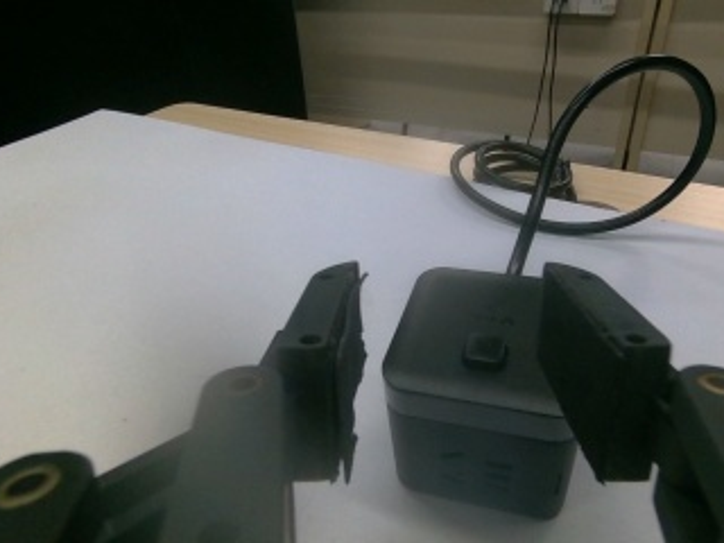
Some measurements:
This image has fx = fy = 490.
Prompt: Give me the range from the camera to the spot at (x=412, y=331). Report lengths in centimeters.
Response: 15.7 cm.

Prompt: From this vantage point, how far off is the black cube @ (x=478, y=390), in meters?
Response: 0.136 m.

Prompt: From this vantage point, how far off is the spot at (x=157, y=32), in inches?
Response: 37.6 in.

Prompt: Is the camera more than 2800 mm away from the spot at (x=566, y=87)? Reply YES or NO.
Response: NO.

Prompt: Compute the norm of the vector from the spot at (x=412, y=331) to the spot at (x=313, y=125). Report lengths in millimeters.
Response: 425 mm.

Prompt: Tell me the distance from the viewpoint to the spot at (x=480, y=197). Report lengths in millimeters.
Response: 315 mm.

